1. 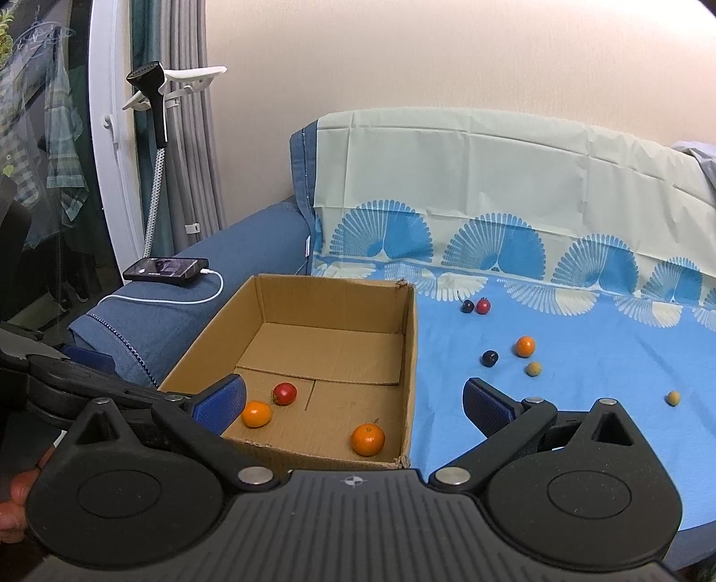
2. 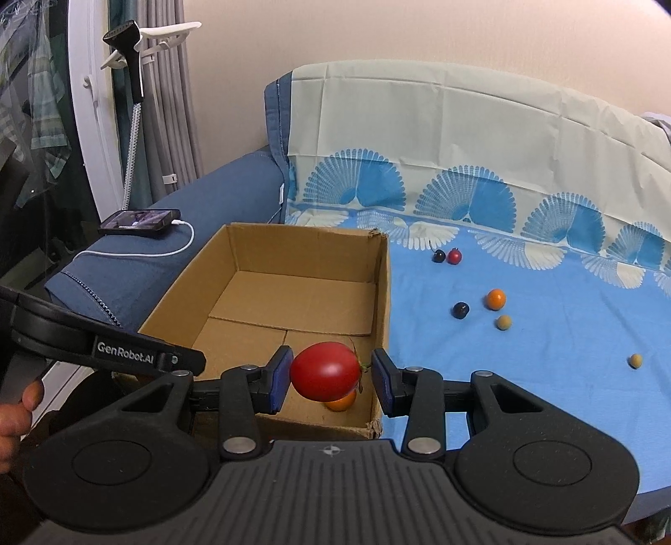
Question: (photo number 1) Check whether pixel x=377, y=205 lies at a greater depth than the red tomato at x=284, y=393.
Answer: yes

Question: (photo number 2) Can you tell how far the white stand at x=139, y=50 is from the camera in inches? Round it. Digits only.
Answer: 22

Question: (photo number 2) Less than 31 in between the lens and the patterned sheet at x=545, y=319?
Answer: yes

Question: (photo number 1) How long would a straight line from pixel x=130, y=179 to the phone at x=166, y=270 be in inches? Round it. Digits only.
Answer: 31

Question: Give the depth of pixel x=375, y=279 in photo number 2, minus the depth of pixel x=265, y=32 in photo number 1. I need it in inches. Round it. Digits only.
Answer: -12

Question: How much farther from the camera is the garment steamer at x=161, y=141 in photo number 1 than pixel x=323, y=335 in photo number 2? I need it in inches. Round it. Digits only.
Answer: 11

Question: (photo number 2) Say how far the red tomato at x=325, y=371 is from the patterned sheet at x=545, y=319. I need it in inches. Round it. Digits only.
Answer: 22

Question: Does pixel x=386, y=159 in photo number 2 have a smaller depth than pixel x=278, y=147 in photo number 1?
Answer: yes

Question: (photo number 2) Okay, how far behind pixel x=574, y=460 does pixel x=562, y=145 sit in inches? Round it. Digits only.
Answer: 22

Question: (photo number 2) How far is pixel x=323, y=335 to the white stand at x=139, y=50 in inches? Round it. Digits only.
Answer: 35

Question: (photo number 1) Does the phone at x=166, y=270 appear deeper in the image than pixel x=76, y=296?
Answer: no

